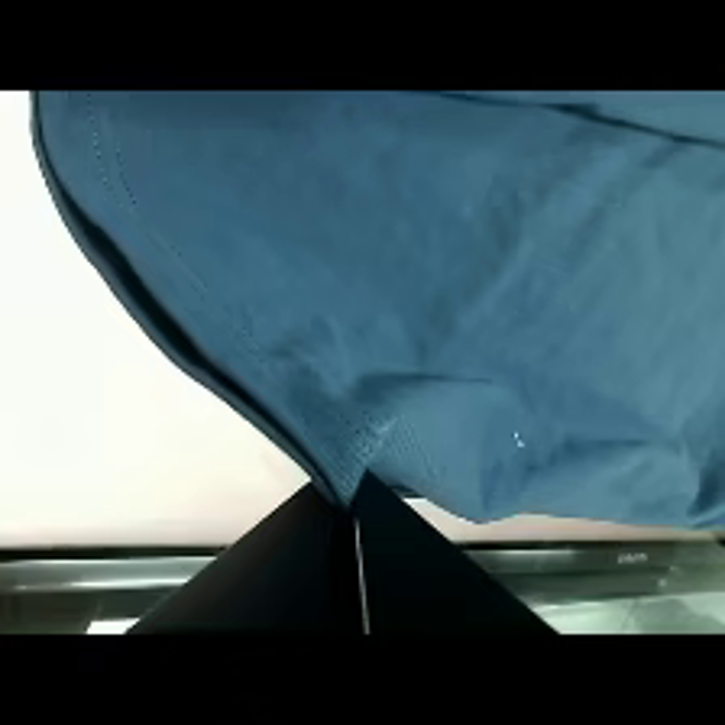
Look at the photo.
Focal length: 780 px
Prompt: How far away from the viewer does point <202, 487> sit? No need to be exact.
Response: 27 cm

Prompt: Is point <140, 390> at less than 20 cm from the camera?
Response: no

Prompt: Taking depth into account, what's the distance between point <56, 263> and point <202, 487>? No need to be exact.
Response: 9 cm

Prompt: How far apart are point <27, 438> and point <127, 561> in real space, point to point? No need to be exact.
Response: 6 cm

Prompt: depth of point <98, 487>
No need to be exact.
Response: 25 cm

